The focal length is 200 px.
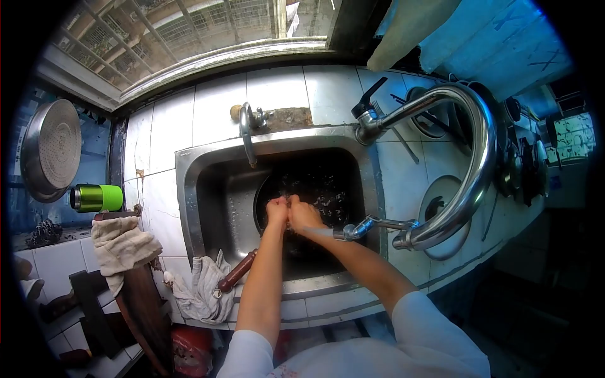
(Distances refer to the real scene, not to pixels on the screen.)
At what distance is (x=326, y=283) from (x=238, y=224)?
362 millimetres

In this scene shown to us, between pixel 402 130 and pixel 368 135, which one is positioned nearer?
pixel 368 135

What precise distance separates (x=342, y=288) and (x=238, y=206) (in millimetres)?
423

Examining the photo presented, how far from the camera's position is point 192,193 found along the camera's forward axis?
0.43 m

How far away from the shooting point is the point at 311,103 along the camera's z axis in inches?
17.46

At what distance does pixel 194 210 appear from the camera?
42.7cm

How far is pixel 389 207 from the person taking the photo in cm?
45.2

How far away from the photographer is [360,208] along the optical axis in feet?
1.57

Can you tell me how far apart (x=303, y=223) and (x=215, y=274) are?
256 millimetres

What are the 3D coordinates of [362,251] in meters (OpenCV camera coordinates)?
(0.115, 0.116, 0.370)

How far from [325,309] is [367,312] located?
12.6 centimetres

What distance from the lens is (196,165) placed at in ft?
1.37

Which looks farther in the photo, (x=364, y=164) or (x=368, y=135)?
(x=364, y=164)

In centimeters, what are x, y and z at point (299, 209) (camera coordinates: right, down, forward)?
(-1.5, 3.7, 47.1)

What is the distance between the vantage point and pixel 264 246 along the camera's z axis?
405 millimetres

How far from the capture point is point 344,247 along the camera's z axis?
1.267 ft

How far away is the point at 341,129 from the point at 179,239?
19.28 inches

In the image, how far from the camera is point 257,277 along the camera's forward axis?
0.34 meters

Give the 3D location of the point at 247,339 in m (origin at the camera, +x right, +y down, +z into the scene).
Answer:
(-0.090, 0.223, 0.228)

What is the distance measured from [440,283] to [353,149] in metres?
0.52
